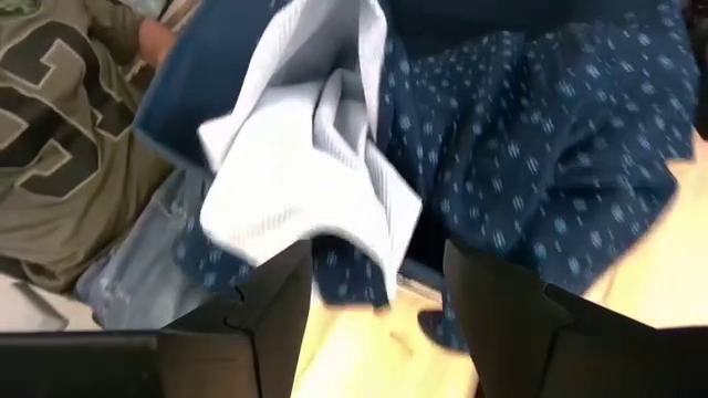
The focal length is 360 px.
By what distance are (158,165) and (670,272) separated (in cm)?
75.6

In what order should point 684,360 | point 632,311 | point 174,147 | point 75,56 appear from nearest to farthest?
point 684,360
point 174,147
point 632,311
point 75,56

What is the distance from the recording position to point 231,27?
29.0 cm

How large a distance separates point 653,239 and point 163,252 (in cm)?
69.6

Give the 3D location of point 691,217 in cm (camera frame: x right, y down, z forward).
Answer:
(37.0, 2.1, 39.1)

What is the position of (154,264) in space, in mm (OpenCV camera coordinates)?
(-341, 114, 617)

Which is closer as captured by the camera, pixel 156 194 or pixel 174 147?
pixel 174 147

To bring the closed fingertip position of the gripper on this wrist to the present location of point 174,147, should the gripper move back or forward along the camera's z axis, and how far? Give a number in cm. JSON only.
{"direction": "forward", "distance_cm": 14.6}

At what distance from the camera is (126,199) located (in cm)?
62.6

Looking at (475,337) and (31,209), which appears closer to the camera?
(475,337)

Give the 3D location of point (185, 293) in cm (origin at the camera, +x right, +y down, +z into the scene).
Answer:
(-27.4, 15.5, 58.7)

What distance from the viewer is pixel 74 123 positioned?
22.87 inches

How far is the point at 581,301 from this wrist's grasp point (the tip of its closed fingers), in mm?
53

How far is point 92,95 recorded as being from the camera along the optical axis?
597 millimetres

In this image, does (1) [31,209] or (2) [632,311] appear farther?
(1) [31,209]

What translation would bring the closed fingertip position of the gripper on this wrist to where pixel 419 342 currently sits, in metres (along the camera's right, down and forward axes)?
(0.061, 0.136, 0.279)

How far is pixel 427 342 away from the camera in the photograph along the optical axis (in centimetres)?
38.7

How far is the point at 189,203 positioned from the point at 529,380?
0.661 m

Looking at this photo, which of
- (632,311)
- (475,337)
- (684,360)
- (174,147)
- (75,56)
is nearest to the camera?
(684,360)

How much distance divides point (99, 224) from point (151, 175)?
0.118 metres

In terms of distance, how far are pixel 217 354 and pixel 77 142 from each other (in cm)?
70.0

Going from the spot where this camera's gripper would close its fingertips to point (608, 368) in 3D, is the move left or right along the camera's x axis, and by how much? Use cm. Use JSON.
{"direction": "right", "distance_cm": 2.4}

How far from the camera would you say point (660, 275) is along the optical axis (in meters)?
0.374

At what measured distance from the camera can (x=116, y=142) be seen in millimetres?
611

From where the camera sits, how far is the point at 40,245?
0.617 meters

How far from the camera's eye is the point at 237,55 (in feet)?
0.971

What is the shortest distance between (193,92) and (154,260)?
45.2 cm
